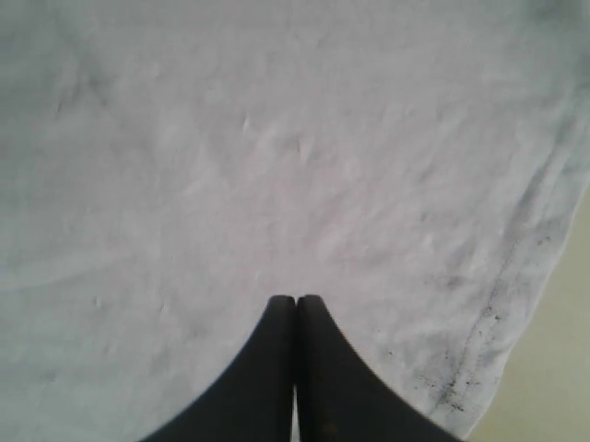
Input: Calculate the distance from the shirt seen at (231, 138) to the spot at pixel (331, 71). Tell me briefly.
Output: Straight line: 56 millimeters.
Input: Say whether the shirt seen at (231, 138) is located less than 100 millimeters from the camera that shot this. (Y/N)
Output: N
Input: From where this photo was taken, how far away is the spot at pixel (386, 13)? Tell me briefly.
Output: Looks like 204 millimeters.
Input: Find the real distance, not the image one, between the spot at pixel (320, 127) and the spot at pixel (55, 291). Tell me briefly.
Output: My estimate is 158 millimeters.
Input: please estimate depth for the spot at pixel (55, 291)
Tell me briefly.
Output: Depth: 234 millimeters.
